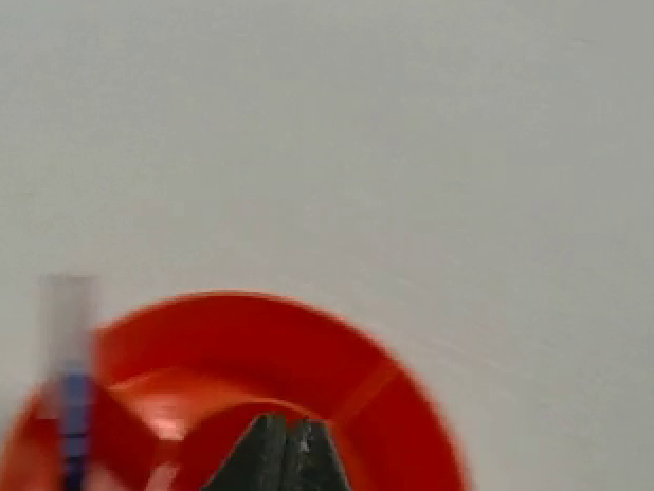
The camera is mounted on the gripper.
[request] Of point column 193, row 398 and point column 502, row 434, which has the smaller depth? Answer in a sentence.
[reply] Point column 193, row 398 is the nearer one.
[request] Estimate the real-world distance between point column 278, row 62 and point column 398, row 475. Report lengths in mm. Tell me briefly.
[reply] Close to 239 mm.
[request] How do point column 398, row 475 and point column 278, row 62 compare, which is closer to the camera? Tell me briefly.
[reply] Point column 398, row 475, by the look of it.
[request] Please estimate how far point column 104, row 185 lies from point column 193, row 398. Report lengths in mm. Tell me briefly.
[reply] Around 128 mm, point to point.
